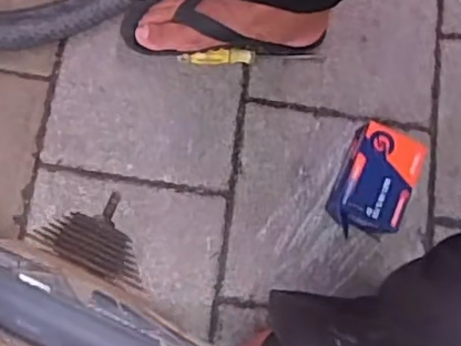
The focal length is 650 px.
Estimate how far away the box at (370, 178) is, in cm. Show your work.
Edges: (390, 126), (344, 235)
Actual size: about 14.5 cm
Size in the image = sqrt((390 - 344)^2 + (235 - 126)^2) = 118 px
Distance from the camera = focal length * actual size / size in the image = 650 * 14.5 / 118 = 79.9 cm
